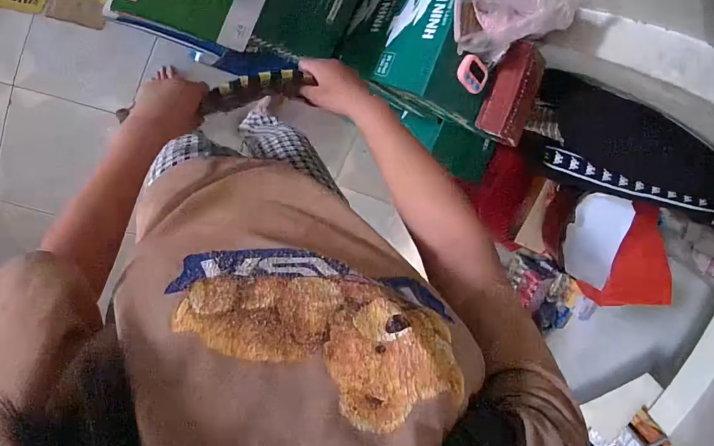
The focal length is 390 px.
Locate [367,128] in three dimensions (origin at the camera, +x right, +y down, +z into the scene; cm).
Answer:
(1.6, -11.7, 47.8)

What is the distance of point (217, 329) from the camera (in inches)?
7.24

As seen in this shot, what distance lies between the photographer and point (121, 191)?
12.33 inches

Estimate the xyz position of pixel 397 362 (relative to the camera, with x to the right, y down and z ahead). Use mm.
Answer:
(23, 71, 190)

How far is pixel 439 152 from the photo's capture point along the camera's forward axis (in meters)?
0.96

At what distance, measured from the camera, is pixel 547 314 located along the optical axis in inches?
94.75

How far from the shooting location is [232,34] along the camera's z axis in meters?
0.55

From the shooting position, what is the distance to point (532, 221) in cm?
96.8

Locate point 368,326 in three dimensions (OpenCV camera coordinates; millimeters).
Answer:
(8, 55, 206)

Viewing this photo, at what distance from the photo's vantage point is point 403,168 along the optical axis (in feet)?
1.45

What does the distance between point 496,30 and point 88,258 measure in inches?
26.81

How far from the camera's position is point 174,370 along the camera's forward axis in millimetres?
160

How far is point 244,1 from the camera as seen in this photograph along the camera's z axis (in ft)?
1.75

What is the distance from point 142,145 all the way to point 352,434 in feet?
1.07
